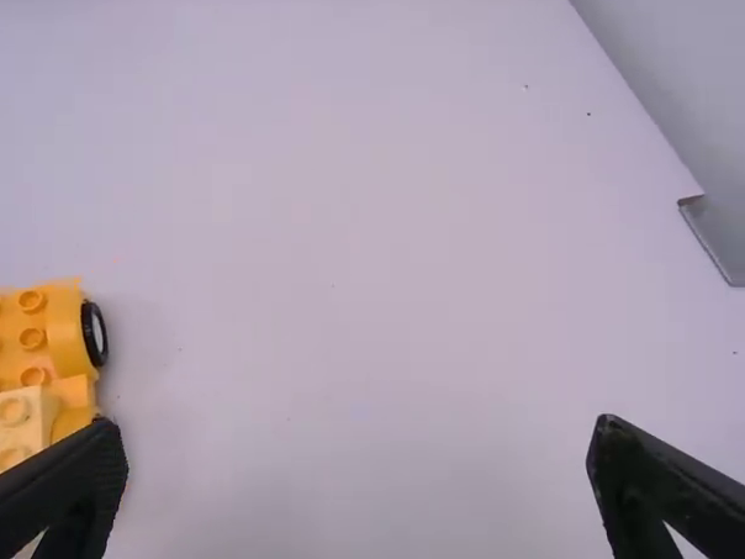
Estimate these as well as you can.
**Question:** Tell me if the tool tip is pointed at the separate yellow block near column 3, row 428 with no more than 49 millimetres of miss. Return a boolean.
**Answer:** false

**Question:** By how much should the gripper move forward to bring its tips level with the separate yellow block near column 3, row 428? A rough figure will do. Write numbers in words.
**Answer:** forty-four millimetres

